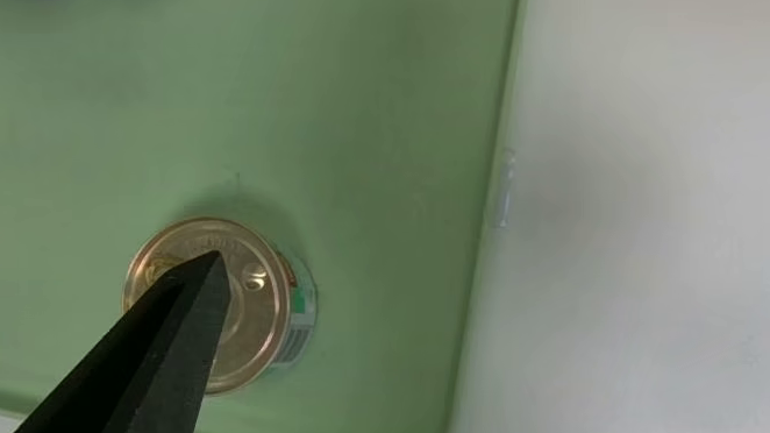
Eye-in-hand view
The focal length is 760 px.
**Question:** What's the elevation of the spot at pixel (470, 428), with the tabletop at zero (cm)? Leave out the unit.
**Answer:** 0.0

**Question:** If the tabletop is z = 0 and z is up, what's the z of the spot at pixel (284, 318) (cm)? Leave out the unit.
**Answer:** 3.8

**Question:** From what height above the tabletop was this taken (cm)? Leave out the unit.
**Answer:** 29.3

